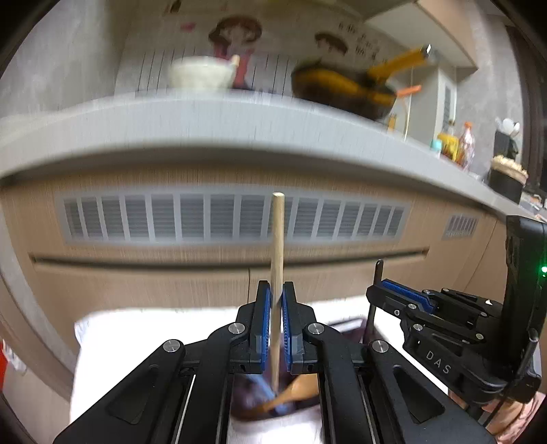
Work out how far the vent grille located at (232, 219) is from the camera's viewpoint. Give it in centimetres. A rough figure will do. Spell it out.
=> Twenty-six centimetres
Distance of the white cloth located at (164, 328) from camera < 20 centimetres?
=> No
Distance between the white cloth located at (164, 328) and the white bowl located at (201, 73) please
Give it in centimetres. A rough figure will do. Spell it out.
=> Thirty-nine centimetres
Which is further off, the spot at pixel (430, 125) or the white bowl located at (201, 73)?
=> The spot at pixel (430, 125)
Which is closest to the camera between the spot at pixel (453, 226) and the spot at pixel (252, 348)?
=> The spot at pixel (252, 348)
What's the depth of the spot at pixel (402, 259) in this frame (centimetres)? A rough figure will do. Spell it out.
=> Forty-one centimetres
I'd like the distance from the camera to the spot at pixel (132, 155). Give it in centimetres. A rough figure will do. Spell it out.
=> Nineteen centimetres
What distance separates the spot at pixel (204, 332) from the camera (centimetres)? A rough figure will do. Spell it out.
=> Twenty-nine centimetres
